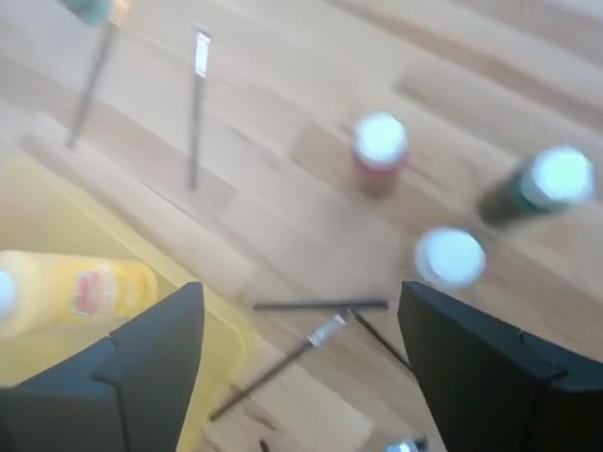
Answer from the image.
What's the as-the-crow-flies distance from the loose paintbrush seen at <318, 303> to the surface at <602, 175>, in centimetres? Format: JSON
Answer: {"estimate_cm": 22.7}
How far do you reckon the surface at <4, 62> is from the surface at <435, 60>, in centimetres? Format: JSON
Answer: {"estimate_cm": 43.9}
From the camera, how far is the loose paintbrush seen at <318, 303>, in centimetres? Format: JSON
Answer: {"estimate_cm": 32.7}
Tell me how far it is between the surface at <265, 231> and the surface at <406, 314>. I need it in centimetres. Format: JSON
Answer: {"estimate_cm": 24.7}
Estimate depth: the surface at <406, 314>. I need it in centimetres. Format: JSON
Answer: {"estimate_cm": 10.3}
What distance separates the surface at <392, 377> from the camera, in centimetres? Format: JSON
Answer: {"estimate_cm": 31.4}
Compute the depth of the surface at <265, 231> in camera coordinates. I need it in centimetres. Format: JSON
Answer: {"estimate_cm": 34.3}
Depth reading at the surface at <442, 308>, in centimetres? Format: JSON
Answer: {"estimate_cm": 8.7}
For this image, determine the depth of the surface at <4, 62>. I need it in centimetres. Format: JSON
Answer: {"estimate_cm": 41.2}
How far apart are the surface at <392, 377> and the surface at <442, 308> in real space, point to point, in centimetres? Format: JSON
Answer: {"estimate_cm": 25.0}
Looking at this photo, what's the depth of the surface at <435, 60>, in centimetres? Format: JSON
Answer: {"estimate_cm": 33.9}
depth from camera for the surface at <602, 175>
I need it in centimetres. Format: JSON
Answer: {"estimate_cm": 31.0}
